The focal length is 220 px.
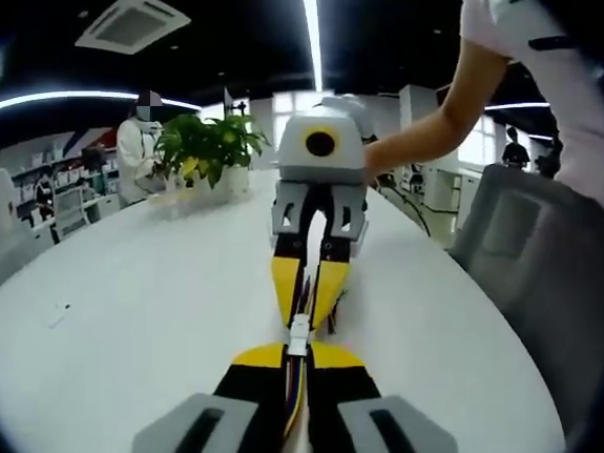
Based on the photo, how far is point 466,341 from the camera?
0.475 ft

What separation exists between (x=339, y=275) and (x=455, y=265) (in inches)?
9.61

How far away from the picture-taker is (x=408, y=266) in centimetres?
28.7

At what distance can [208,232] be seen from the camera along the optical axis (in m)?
0.454

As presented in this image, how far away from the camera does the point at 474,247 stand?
273 millimetres

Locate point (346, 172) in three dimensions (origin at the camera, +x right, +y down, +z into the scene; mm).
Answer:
(40, -49, 194)

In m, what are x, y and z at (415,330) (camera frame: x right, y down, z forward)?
(0.108, 0.097, 0.173)

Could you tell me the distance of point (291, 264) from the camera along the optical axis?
0.157m

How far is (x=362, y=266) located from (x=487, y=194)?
24.3cm

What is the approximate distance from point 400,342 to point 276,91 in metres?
6.490

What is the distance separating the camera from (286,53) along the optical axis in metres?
3.404

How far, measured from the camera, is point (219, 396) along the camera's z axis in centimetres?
5.1

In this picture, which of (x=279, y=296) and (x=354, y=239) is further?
(x=354, y=239)

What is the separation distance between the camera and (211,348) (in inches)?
6.51

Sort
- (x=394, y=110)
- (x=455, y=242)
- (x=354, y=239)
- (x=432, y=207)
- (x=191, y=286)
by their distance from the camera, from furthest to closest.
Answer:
(x=394, y=110)
(x=432, y=207)
(x=455, y=242)
(x=191, y=286)
(x=354, y=239)

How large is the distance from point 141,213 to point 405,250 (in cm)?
90.6

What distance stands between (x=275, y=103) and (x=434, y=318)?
634.2 centimetres

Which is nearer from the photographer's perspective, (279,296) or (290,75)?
(279,296)

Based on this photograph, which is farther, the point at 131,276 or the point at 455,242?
the point at 455,242

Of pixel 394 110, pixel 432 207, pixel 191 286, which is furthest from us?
pixel 394 110

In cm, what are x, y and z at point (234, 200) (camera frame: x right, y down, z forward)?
(-23.8, -9.5, 76.0)

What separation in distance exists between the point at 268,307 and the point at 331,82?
5.908 metres

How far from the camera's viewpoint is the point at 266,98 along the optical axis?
5.397 m
